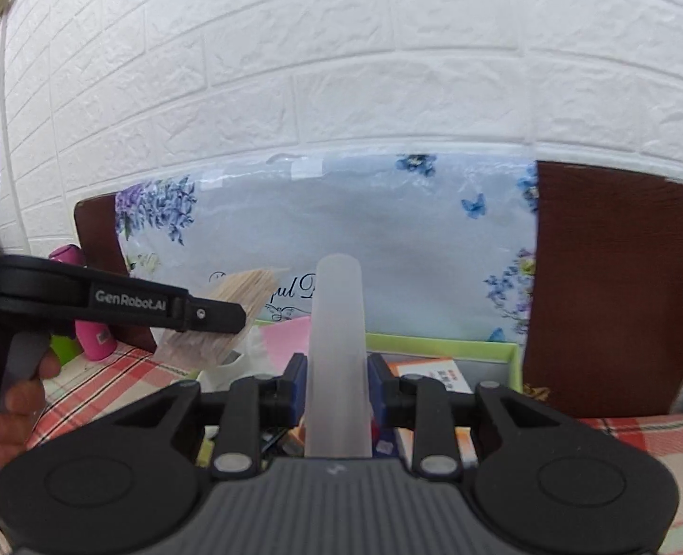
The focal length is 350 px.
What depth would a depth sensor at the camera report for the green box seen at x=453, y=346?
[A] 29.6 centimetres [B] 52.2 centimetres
A
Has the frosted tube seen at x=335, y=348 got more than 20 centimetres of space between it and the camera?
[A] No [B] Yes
A
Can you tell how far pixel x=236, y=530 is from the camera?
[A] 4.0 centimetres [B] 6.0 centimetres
A
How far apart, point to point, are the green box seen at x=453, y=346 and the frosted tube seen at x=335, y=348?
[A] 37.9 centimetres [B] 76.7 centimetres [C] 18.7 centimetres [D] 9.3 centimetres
C
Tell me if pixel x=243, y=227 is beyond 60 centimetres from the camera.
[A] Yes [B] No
B
